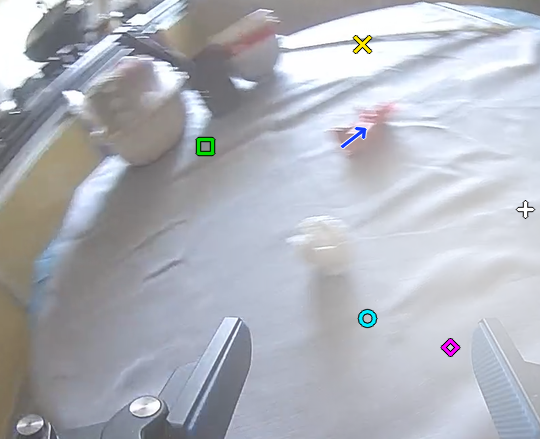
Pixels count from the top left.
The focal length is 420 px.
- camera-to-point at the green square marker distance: 0.619 m.
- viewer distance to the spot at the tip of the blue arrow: 0.415 m.
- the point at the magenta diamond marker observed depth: 0.234 m.
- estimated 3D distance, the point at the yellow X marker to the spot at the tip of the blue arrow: 0.330 m.
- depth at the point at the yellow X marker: 0.663 m.
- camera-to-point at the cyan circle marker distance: 0.281 m.
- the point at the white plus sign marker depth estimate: 0.277 m.
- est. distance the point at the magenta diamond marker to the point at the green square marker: 0.478 m.
